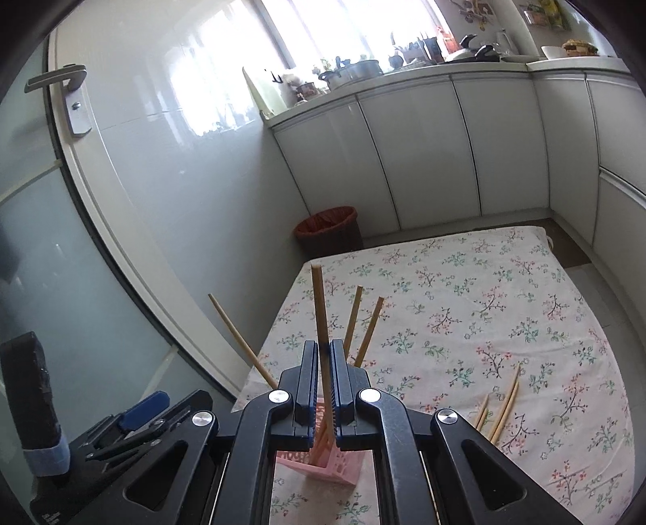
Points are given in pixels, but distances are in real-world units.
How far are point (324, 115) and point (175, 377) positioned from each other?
3.324 feet

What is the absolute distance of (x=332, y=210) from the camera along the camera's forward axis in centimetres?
105.7

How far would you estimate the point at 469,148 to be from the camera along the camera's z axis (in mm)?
774

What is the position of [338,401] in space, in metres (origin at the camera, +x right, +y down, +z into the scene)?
(0.005, 0.041, 0.080)

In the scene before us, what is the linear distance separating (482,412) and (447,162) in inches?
37.56

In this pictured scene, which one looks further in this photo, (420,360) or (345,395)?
(420,360)

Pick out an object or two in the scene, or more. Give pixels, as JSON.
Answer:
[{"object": "holder", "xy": [327, 456]}]

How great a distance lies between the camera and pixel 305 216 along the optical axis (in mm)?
1117

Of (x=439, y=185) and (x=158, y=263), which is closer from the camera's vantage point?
(x=158, y=263)

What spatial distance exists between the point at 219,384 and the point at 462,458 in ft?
1.459

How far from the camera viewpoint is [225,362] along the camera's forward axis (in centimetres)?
43.1

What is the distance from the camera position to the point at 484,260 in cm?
41.1

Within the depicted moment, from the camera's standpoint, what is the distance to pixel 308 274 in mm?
608

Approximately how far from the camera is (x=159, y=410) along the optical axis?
0.168 metres

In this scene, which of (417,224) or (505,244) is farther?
(417,224)

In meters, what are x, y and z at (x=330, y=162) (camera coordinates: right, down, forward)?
(0.024, -0.519, 0.976)

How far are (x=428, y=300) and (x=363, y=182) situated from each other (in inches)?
29.77

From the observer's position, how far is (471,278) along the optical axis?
394mm
